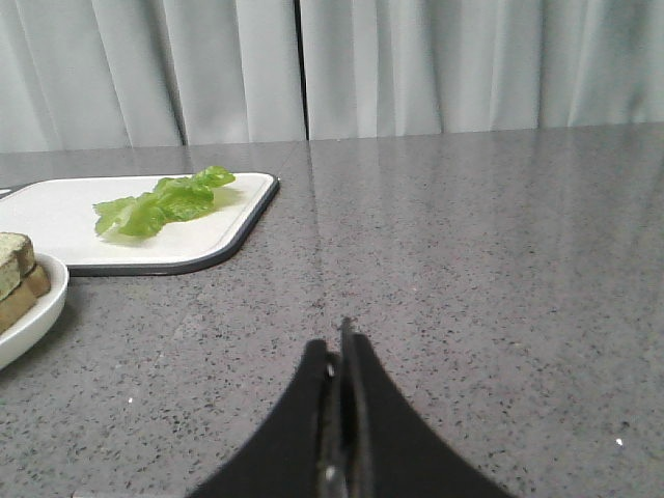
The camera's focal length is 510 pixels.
> How far is the surface at (158, 166) away from the board located at (157, 244) in centimeters? Just the number.
30.2
> Who is nearer to the camera, the board located at (157, 244) or the surface at (158, 166)?
board located at (157, 244)
> Along the viewing direction, how far away is the surface at (386, 432) in centimeters? Just the number.
7.6
